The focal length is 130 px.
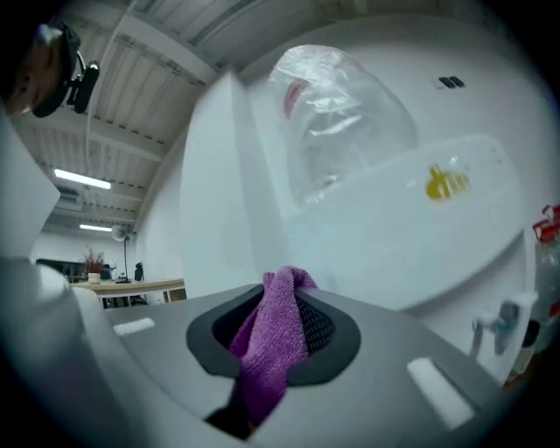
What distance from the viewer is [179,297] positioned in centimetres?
108.8

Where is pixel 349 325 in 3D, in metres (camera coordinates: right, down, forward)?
(0.034, 0.051, 0.049)

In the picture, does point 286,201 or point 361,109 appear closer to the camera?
point 361,109

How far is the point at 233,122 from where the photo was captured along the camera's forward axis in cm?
54.6

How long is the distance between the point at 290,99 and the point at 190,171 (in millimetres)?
744

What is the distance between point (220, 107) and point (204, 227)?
797 millimetres

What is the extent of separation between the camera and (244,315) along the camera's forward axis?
0.245ft

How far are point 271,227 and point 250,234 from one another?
14.4 centimetres

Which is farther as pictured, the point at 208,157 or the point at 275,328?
the point at 208,157

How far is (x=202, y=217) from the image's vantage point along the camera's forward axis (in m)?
0.543

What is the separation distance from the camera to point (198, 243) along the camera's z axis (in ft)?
1.766

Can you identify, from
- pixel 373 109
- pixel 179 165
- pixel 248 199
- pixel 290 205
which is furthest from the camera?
pixel 179 165

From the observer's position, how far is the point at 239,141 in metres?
0.524

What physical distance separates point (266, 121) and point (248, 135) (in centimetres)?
24.1

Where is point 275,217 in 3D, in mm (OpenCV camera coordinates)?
(-14, -9, 584)

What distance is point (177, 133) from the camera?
1692mm

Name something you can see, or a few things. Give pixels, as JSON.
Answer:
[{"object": "tap", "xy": [499, 322]}, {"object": "cloth", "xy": [273, 346]}]

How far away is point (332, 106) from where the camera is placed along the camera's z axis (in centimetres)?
14.6
